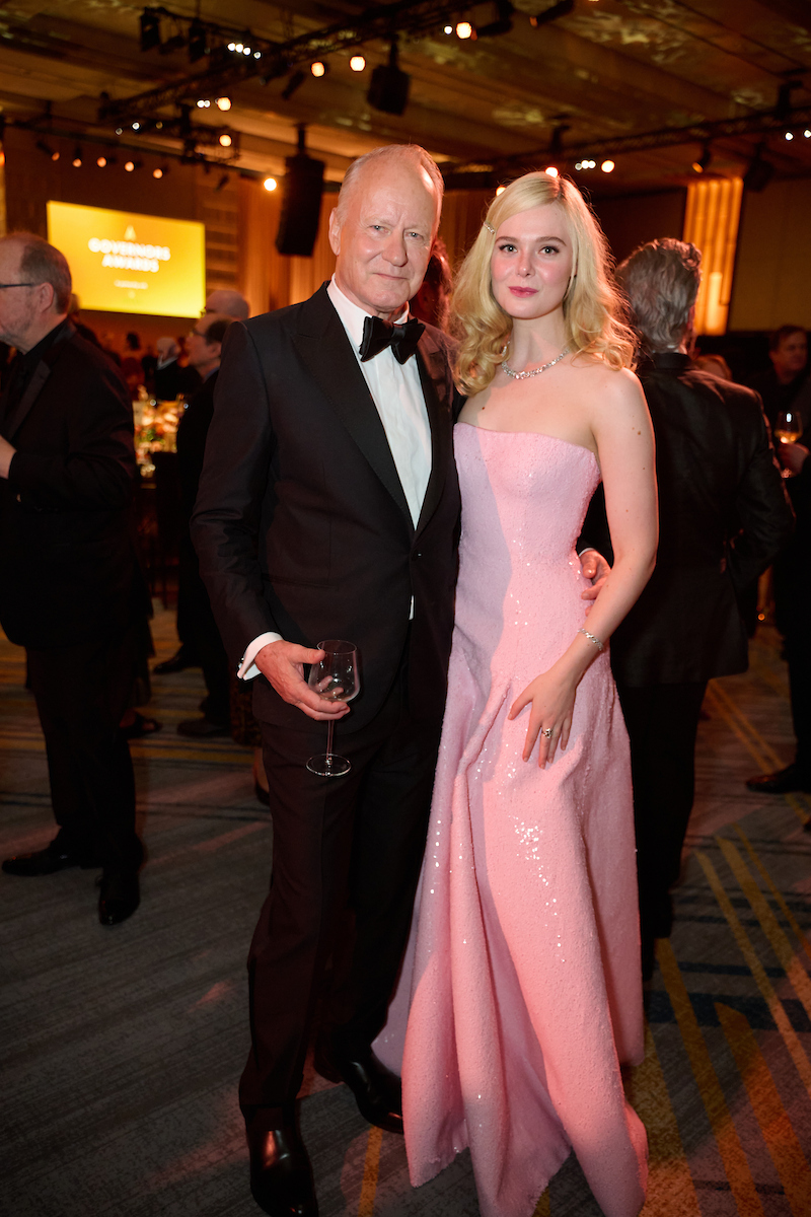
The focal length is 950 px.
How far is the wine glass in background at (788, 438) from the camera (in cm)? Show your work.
Endpoints: (788, 410), (788, 478)
True size ≈ 22.1 cm
Size in the image = 478 − 410 = 68 px
Distance from the camera = focal length × true size / size in the image = 950 × 22.1 / 68 = 308.8 cm
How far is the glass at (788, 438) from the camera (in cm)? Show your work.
Endpoints: (787, 410), (787, 478)
True size ≈ 22.1 cm
Size in the image = 478 − 410 = 68 px
Distance from the camera = focal length × true size / size in the image = 950 × 22.1 / 68 = 308.8 cm
